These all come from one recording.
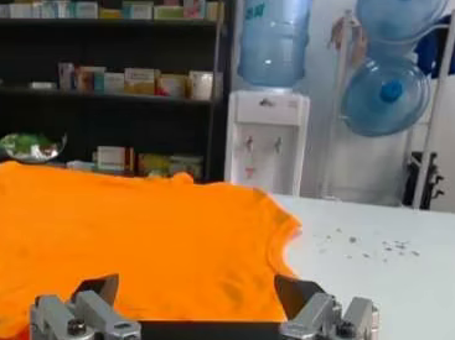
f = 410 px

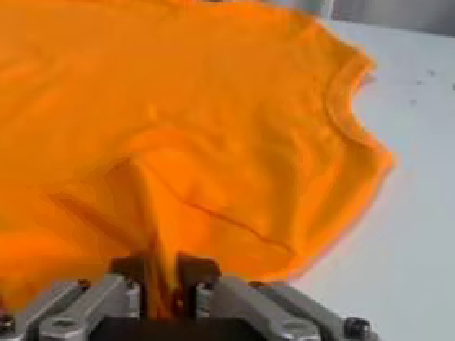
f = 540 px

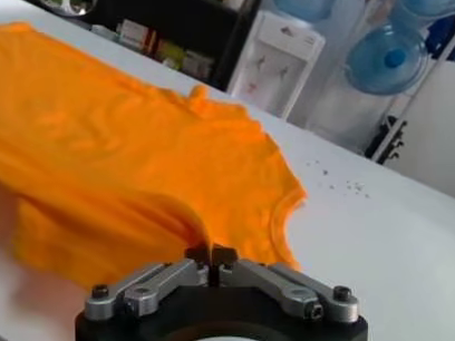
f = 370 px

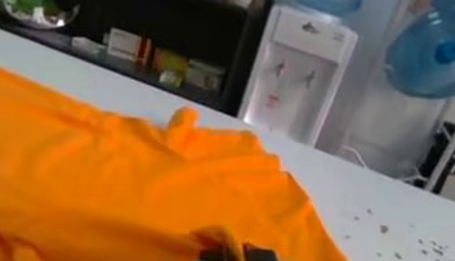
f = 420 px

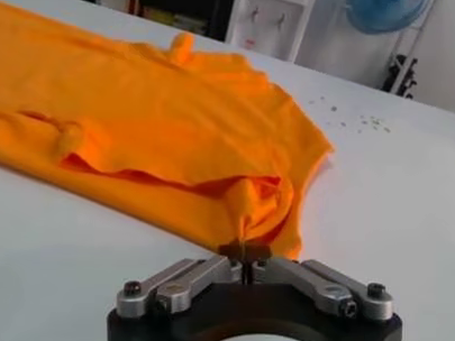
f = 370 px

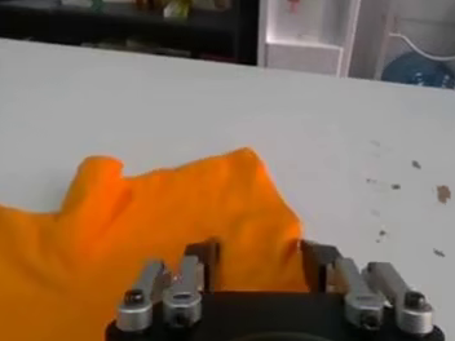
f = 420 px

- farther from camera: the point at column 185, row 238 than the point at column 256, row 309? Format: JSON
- {"result": true}
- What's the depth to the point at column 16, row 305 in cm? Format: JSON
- {"result_cm": 20.9}
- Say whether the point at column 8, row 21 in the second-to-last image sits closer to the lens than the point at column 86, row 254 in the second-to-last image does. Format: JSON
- {"result": false}
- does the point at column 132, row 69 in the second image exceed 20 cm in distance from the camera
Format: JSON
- {"result": true}
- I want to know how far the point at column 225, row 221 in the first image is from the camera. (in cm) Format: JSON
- {"result_cm": 56.0}
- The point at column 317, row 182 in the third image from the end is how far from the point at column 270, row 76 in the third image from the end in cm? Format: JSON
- {"result_cm": 105.1}
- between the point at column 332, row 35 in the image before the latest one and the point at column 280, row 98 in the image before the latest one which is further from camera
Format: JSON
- {"result": "point at column 332, row 35 in the image before the latest one"}
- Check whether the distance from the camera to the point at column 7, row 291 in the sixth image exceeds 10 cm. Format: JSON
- {"result": true}
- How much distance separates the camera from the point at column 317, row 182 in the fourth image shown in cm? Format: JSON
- {"result_cm": 48.3}
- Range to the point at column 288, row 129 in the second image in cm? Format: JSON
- {"result_cm": 34.1}
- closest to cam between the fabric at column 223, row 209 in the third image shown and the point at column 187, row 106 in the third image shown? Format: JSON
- {"result": "fabric at column 223, row 209 in the third image shown"}
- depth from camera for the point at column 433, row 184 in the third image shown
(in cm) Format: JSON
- {"result_cm": 207.0}
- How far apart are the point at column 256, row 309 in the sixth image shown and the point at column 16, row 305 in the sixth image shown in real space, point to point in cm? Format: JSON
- {"result_cm": 12.5}
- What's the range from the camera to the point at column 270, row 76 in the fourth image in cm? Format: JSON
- {"result_cm": 150.3}
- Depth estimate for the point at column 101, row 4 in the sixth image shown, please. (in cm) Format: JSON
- {"result_cm": 160.7}
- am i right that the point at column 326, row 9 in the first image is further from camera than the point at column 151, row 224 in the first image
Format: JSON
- {"result": true}
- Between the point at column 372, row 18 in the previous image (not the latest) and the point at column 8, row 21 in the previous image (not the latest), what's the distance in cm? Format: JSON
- {"result_cm": 136.4}
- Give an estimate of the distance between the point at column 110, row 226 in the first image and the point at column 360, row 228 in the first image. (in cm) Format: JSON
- {"result_cm": 33.6}
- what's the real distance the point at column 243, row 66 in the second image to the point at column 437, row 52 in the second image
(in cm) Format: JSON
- {"result_cm": 19.8}
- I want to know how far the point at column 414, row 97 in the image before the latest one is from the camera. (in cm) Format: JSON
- {"result_cm": 187.8}
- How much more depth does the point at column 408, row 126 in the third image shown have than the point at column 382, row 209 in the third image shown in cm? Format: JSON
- {"result_cm": 139.7}
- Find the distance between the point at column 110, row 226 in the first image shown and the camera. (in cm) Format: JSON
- {"result_cm": 51.4}
